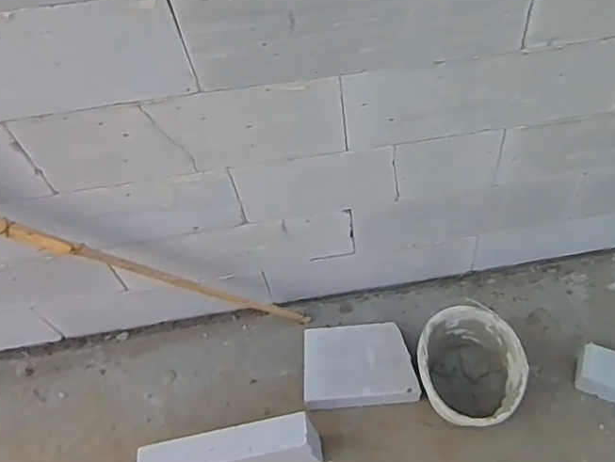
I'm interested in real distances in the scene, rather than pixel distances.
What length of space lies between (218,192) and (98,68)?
37.2 cm

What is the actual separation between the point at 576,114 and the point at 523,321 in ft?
2.222

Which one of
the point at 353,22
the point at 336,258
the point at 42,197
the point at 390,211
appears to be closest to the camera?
the point at 353,22

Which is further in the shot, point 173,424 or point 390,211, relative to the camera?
point 173,424

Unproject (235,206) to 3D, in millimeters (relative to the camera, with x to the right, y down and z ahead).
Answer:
(-162, -59, 1274)

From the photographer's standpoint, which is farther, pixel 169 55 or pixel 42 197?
pixel 42 197

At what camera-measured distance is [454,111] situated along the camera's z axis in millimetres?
1094

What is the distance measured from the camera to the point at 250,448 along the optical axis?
1.259 metres

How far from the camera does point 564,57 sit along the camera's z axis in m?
0.999

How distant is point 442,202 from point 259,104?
55.3 centimetres

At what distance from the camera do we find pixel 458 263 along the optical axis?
1.596 metres

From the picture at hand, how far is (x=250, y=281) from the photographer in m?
1.553

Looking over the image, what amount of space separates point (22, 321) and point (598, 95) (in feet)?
5.364

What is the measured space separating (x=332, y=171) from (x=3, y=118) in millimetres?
635

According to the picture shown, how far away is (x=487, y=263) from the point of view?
1.627 meters

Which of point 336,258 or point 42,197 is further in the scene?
point 336,258

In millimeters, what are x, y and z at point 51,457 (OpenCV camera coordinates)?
(-676, 603, 1552)

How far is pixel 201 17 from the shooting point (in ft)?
2.913

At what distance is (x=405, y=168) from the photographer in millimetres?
1234

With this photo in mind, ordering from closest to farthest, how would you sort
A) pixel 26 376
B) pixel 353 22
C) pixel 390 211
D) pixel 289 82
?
pixel 353 22, pixel 289 82, pixel 390 211, pixel 26 376

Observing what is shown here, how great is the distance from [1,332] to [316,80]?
1280 millimetres

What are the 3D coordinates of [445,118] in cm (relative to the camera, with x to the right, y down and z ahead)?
(29.2, -24.0, 111.0)

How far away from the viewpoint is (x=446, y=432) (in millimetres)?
1409
